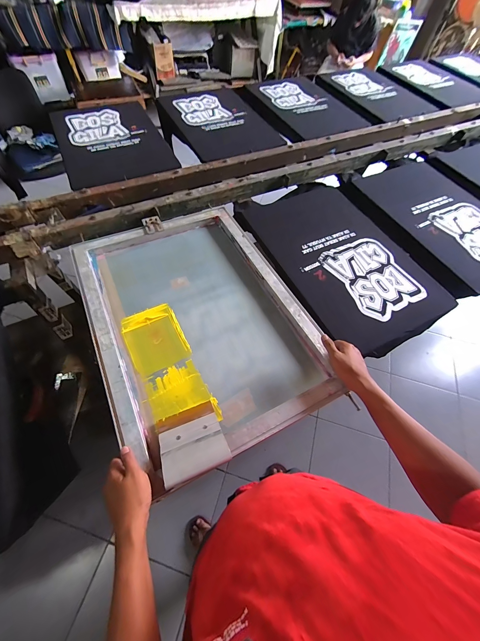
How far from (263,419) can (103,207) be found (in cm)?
82.2

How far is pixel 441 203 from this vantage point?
979 mm

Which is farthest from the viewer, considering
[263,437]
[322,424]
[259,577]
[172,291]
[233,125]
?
[322,424]

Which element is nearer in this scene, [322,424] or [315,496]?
[315,496]

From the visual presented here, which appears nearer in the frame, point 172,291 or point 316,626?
point 316,626

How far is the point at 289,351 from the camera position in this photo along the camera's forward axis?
0.62 metres

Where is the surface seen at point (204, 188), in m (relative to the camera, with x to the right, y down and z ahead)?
(-0.119, -0.436, 0.871)

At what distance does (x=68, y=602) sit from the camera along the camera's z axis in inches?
41.95

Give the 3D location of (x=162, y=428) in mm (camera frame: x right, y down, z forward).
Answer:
(-145, 202, 490)

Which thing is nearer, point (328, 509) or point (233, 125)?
point (328, 509)

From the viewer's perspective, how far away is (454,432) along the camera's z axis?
1482 millimetres

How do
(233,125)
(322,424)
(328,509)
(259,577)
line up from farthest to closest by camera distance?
(322,424)
(233,125)
(328,509)
(259,577)

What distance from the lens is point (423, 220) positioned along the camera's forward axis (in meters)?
0.93

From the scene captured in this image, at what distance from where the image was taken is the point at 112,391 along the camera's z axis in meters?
0.52

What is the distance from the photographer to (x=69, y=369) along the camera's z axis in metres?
1.22

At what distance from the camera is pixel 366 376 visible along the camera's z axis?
50.6cm

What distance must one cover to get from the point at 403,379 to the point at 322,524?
5.114ft

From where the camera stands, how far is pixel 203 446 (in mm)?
455

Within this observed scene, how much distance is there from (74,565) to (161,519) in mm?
406

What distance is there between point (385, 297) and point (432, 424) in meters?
1.27

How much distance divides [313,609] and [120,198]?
101.6 cm

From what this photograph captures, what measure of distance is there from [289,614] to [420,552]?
11.8 cm

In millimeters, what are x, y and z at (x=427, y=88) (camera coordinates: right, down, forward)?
(1129, -1397, 1582)
